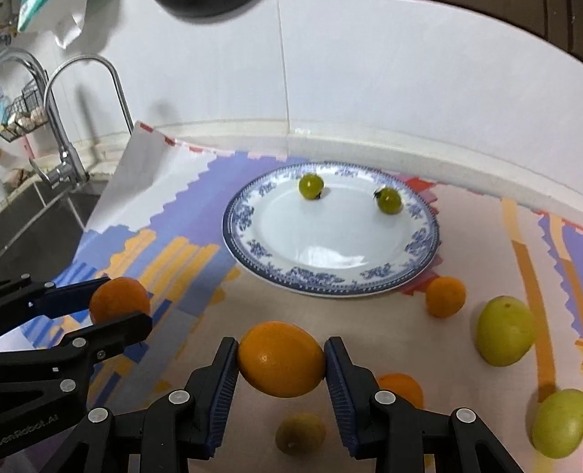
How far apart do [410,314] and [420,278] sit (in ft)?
0.134

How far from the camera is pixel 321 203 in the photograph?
1.010 feet

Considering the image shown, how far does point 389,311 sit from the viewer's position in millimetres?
199

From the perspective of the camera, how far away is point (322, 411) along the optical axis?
14.6cm

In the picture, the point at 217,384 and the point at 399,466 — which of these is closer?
the point at 399,466

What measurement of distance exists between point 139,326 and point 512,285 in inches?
11.98

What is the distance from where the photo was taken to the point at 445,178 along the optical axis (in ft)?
1.060

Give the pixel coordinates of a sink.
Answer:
(27,219)

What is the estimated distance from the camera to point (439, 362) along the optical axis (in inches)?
6.38

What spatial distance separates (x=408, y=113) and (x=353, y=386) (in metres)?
0.334

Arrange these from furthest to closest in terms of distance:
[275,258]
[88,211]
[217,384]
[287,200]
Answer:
[88,211] > [287,200] > [275,258] > [217,384]

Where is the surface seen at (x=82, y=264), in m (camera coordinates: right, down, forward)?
(-0.247, 0.026, 0.263)

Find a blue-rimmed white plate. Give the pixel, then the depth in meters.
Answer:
[323,281], 0.213 meters

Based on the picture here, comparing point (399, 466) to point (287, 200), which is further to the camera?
point (287, 200)

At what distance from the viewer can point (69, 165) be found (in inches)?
18.26

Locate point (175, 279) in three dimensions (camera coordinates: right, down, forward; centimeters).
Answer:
(-10.5, 3.7, 23.7)

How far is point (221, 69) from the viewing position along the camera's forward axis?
1.153ft

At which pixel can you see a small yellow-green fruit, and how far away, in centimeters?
[300, 433], 11.7 centimeters

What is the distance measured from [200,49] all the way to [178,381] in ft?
1.387

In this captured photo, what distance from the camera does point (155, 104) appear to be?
16.75 inches
